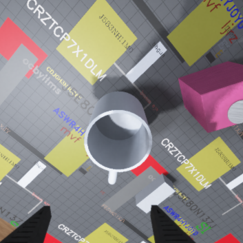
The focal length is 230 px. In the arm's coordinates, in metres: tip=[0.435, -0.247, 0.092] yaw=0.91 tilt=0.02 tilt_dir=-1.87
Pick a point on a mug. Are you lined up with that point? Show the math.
Mug: pixel (118, 134)
Where the gripper would land: (109, 130)
Gap right in the picture ≈ 0.011 m
Gap up in the picture ≈ -0.006 m
Picture right, in the arm's axes = (cos(yaw), sin(yaw)) = (cos(0.91), sin(0.91)) = (0.614, 0.790)
Picture up, in the arm's axes = (-sin(yaw), cos(yaw)) = (-0.790, 0.614)
Move = gap right * picture right + gap up * picture up = 0.011 * (0.614, 0.790) + (-0.006) * (-0.790, 0.614) = (0.011, 0.005) m
Goal = tip + move = (0.435, -0.247) + (0.011, 0.005) = (0.446, -0.242) m
Distance to move = sqrt(0.011^2 + 0.005^2) = 0.012 m
Lined up (within 0.02 m)? 0.012 < 0.02, so yes
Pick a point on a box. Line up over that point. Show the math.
Box: pixel (224, 90)
Where the gripper would land: (109, 130)
Gap right in the picture ≈ 0.109 m
Gap up in the picture ≈ 0.075 m
Picture right, in the arm's axes = (cos(yaw), sin(yaw)) = (cos(0.91), sin(0.91)) = (0.614, 0.790)
Picture up, in the arm's axes = (-sin(yaw), cos(yaw)) = (-0.790, 0.614)
Move = gap right * picture right + gap up * picture up = 0.109 * (0.614, 0.790) + 0.075 * (-0.790, 0.614) = (0.008, 0.132) m
Goal = tip + move = (0.435, -0.247) + (0.008, 0.132) = (0.443, -0.115) m
Distance to move = sqrt(0.008^2 + 0.132^2) = 0.132 m
Lined up before moving (within 0.02 m)? 0.132 >= 0.02, so no
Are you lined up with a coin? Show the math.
Coin: pixel (239, 111)
Where the gripper would land: (109, 130)
Gap right in the picture ≈ 0.126 m
Gap up in the picture ≈ 0.056 m
Picture right, in the arm's axes = (cos(yaw), sin(yaw)) = (cos(0.91), sin(0.91)) = (0.614, 0.790)
Picture up, in the arm's axes = (-sin(yaw), cos(yaw)) = (-0.790, 0.614)
Move = gap right * picture right + gap up * picture up = 0.126 * (0.614, 0.790) + 0.056 * (-0.790, 0.614) = (0.033, 0.134) m
Goal = tip + move = (0.435, -0.247) + (0.033, 0.134) = (0.468, -0.113) m
Distance to move = sqrt(0.033^2 + 0.134^2) = 0.138 m
Lined up (within 0.02 m)? 0.138 >= 0.02, so no
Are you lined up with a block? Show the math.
Block: pixel (154, 193)
Where the gripper would land: (109, 130)
Gap right in the picture ≈ 0.066 m
Gap up in the picture ≈ -0.093 m
Picture right, in the arm's axes = (cos(yaw), sin(yaw)) = (cos(0.91), sin(0.91)) = (0.614, 0.790)
Picture up, in the arm's axes = (-sin(yaw), cos(yaw)) = (-0.790, 0.614)
Move = gap right * picture right + gap up * picture up = 0.066 * (0.614, 0.790) + (-0.093) * (-0.790, 0.614) = (0.114, -0.005) m
Goal = tip + move = (0.435, -0.247) + (0.114, -0.005) = (0.549, -0.252) m
Distance to move = sqrt(0.114^2 + (-0.005)^2) = 0.114 m
Lined up (within 0.02 m)? 0.114 >= 0.02, so no
